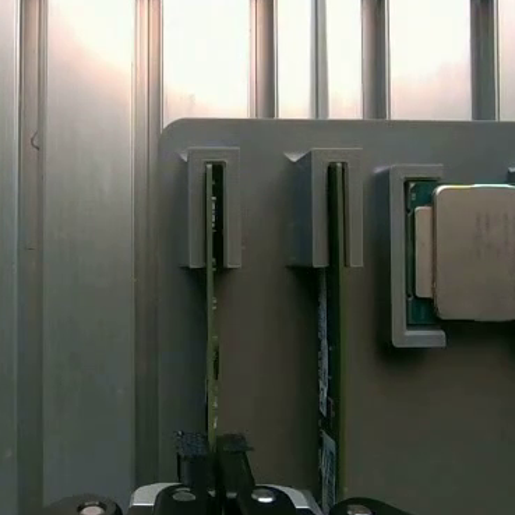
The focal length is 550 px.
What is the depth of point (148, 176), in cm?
19.0
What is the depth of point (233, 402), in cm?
18.1
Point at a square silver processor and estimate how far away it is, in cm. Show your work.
Position in the image: (489, 226)
Edge pixels: (491, 186), (491, 320)
Size in pixels = 320 - 186 = 134 px
Physical size ~ 4.2 cm
Depth = focal length * physical size / size in pixels = 550 * 4.2 / 134 = 17.2 cm
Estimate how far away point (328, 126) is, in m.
0.186
